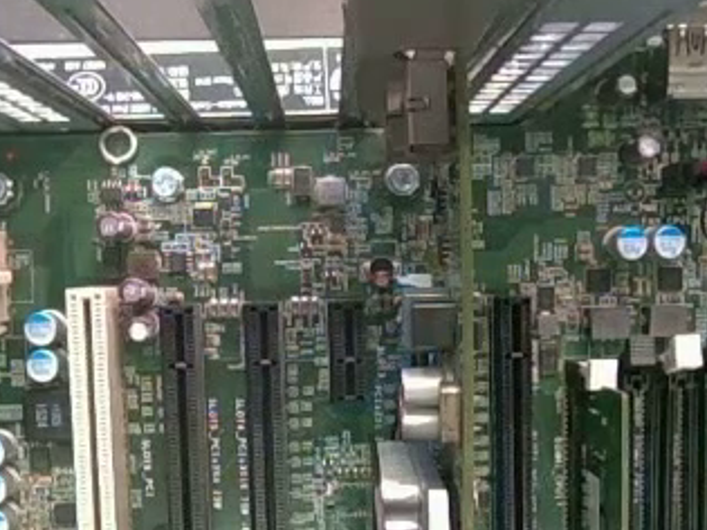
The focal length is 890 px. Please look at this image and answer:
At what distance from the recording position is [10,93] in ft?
0.584

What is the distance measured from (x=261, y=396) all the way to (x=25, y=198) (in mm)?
76

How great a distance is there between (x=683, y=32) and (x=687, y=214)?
46mm

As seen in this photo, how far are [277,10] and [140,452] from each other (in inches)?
4.46

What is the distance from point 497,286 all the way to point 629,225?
1.45 inches

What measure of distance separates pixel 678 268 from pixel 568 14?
0.119m

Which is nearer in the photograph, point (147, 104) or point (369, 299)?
point (147, 104)

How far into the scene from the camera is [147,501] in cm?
22.0

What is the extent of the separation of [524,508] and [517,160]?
88 millimetres

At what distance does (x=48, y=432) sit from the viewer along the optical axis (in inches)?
8.53

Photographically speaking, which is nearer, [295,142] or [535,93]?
[535,93]

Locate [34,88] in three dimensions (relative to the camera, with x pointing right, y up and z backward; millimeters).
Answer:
(-61, 34, -174)

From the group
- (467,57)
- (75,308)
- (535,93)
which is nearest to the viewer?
(467,57)

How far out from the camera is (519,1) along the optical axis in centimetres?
12.5

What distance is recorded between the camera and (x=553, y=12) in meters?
0.125

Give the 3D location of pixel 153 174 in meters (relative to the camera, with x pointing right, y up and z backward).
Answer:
(-0.049, 0.022, -0.222)

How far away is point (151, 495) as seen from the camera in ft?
0.723

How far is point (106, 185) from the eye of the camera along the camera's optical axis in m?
0.222

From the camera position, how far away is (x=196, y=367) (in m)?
0.219

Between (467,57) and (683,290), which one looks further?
(683,290)

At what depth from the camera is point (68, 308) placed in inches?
8.21

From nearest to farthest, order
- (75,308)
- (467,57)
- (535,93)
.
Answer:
(467,57)
(535,93)
(75,308)

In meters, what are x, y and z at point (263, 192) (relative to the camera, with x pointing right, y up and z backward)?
(-0.022, 0.018, -0.223)
